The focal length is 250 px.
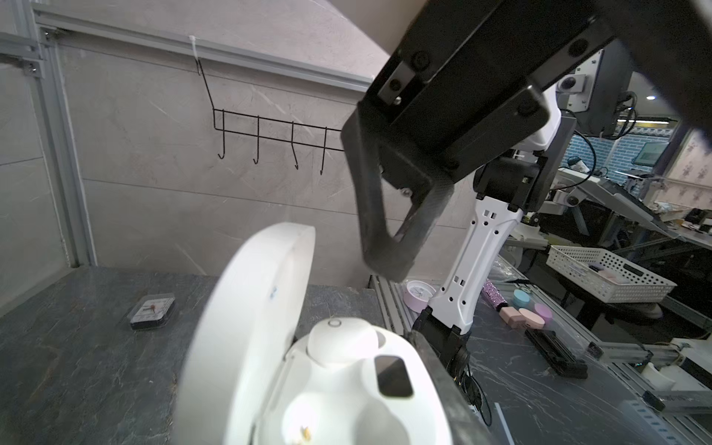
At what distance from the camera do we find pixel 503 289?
79.4 centimetres

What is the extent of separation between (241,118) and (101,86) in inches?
10.88

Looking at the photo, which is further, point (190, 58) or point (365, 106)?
point (190, 58)

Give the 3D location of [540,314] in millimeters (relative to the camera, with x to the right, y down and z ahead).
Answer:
(500, 264, 672)

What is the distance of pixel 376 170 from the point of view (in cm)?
10.5

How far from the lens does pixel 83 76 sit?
501 mm

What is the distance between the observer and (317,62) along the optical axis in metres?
0.541

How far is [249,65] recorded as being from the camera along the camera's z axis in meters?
0.505

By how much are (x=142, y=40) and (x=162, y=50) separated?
32mm

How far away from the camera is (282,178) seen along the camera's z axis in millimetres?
615

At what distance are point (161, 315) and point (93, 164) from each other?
371 mm

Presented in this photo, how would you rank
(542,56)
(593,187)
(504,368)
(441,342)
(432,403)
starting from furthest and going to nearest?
(593,187), (504,368), (441,342), (542,56), (432,403)

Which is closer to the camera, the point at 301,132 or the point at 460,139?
the point at 460,139

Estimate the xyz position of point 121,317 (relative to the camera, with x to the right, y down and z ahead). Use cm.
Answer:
(-44.6, 19.0, 47.3)

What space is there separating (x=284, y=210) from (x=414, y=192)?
55.4 centimetres

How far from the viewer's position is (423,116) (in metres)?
0.127

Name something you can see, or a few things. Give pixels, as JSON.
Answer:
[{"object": "hollow", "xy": [308, 420]}]

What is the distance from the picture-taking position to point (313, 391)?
0.064 m
